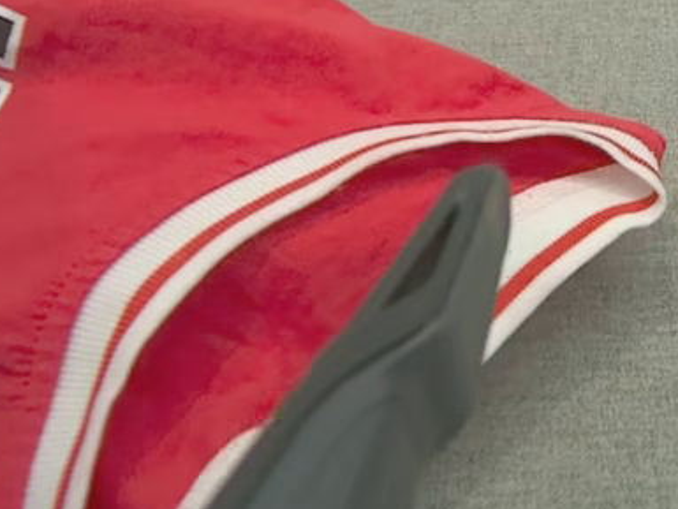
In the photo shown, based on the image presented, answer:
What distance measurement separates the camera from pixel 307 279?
0.182m

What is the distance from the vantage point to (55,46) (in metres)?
0.222

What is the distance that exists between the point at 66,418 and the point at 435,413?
3.95 inches

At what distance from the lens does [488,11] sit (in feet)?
0.973

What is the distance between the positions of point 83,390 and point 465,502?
0.237 feet

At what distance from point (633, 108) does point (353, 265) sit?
0.113 metres

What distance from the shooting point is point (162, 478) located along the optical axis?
174 millimetres

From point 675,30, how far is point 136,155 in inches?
6.75

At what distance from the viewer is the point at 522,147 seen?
0.623ft

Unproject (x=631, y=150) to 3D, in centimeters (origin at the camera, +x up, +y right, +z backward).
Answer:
(2.1, 6.2, -18.3)

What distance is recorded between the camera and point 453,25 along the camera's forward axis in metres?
0.295

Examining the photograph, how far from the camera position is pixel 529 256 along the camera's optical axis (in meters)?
0.175

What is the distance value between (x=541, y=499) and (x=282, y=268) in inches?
2.70

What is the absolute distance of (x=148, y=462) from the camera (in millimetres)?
176

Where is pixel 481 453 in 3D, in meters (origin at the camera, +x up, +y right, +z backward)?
(-0.041, 0.029, -0.188)

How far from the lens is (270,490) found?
0.237 feet

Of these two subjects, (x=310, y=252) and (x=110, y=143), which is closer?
(x=310, y=252)

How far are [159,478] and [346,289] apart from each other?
0.044 meters

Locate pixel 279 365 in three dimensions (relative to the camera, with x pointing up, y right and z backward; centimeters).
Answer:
(-2.1, -1.0, -18.4)
